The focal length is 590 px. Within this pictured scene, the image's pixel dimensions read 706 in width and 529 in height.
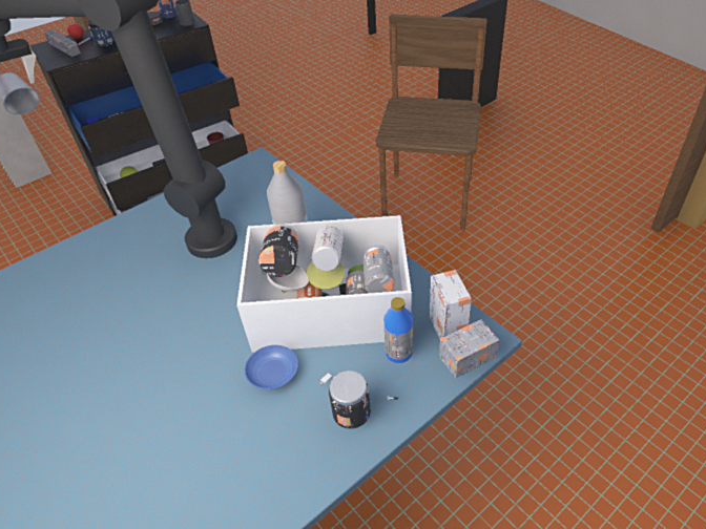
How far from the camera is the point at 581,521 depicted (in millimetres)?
1820

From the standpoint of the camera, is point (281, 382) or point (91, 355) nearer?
point (281, 382)

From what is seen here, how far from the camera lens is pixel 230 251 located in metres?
1.68

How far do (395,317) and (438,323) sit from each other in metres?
0.16

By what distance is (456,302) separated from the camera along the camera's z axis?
129.1 centimetres

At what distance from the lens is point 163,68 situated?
4.372 feet

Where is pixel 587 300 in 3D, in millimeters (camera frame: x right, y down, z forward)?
(997, 155, 2444)

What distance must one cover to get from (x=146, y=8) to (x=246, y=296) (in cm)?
64.4

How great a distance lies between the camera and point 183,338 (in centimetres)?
146.7

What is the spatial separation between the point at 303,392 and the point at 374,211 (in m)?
1.72

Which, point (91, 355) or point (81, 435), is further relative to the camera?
point (91, 355)

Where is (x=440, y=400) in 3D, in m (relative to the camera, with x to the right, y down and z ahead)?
(0.194, 0.300, 1.290)

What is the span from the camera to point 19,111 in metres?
1.66

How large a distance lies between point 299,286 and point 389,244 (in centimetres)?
26.7

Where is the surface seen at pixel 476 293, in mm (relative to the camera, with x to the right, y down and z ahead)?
(535, 126, 2518)

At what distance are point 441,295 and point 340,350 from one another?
281mm

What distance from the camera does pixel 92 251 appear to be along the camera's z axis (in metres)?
1.71

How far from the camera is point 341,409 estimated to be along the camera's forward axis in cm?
120.2

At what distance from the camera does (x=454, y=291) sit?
4.306ft

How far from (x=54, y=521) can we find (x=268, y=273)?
0.64 meters
